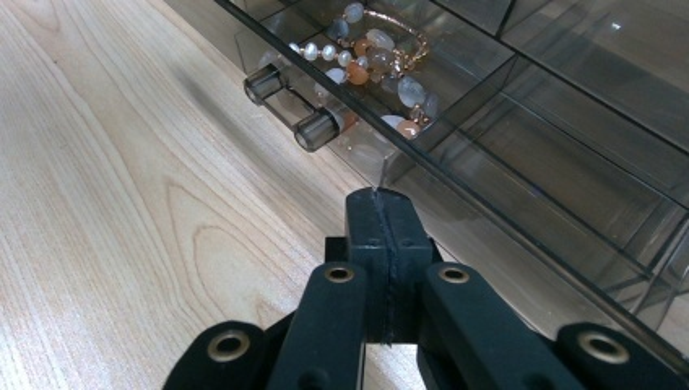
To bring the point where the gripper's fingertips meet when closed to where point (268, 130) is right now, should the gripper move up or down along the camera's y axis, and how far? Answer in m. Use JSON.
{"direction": "up", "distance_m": 0.038}

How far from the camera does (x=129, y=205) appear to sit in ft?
0.508

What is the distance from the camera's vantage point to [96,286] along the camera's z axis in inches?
5.43

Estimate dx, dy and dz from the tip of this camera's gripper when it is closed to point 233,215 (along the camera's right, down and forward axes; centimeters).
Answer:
(-5.6, 0.2, 4.0)

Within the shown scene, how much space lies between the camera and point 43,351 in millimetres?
127

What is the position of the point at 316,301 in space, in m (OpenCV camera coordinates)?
(-0.005, 0.019, 0.064)

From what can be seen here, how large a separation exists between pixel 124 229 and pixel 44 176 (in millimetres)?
53

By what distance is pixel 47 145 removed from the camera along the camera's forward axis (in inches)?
6.74

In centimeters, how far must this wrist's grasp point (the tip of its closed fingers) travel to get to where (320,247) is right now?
4.0

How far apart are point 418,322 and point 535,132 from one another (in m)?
0.135

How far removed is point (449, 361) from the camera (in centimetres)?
6.3

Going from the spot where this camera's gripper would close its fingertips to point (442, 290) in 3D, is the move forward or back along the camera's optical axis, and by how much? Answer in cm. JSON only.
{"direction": "back", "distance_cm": 4.7}

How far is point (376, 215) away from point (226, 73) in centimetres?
14.4

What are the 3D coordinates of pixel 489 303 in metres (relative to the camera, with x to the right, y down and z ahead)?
(0.026, 0.019, 0.061)

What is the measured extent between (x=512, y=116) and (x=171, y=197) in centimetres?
16.8

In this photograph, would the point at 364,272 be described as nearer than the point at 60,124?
Yes

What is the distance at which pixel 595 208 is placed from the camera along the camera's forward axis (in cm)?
14.9

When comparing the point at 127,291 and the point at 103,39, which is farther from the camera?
the point at 103,39

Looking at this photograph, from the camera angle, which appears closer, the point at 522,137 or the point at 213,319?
the point at 213,319

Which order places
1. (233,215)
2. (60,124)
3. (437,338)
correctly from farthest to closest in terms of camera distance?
(60,124), (233,215), (437,338)

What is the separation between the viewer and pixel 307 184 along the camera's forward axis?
0.521 feet

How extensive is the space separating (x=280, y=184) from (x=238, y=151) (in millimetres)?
28

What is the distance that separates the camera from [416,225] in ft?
0.279

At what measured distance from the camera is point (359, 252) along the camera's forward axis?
0.077 meters

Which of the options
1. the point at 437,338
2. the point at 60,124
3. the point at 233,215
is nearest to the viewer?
the point at 437,338

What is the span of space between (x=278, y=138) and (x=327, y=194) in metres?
0.039

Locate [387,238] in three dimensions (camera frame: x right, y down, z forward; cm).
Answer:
(1.0, 1.0, 8.0)
